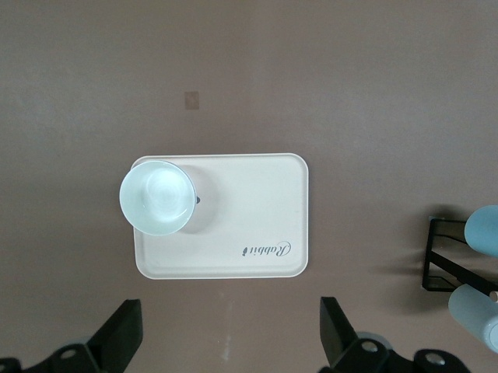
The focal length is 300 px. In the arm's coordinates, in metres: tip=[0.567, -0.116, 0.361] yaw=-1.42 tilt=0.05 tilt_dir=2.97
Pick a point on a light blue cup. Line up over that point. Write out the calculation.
Light blue cup: at (481, 225)
Where the gripper would land: (249, 196)
Offset right in the picture ≈ 0.329 m
Offset up in the picture ≈ -0.030 m
Picture right, in the arm's axes = (cos(yaw), sin(yaw)) = (cos(-1.42), sin(-1.42)) = (0.150, -0.989)
Picture up, in the arm's axes = (-sin(yaw), cos(yaw)) = (0.989, 0.150)
Move = offset right × picture right + offset up × picture up = 0.329 × (0.150, -0.989) + (-0.030) × (0.989, 0.150) = (0.020, -0.330) m
Target = tip + move = (0.567, -0.116) + (0.020, -0.330) = (0.587, -0.446) m
Distance to move = √(0.020² + (-0.330)²) = 0.331 m
Lined up before moving (within 0.02 m)? 0.331 ≥ 0.02, so no
